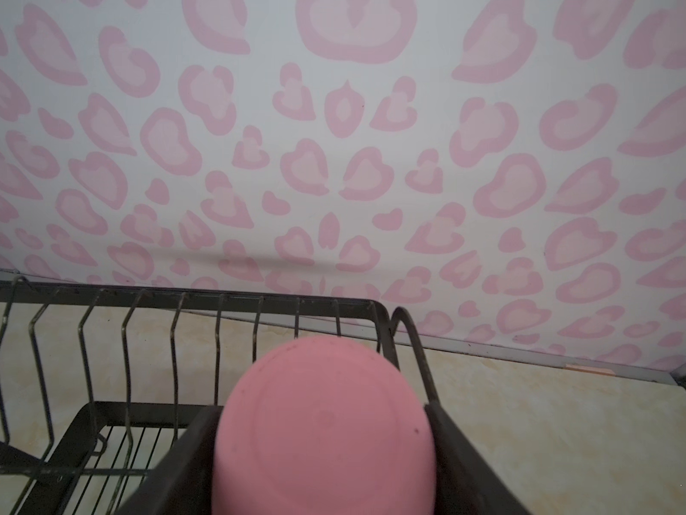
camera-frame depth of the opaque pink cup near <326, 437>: 3 in.
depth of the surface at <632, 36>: 10 in.
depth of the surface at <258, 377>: 3 in.
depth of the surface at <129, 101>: 11 in.
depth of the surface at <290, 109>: 12 in.
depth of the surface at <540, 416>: 16 in.
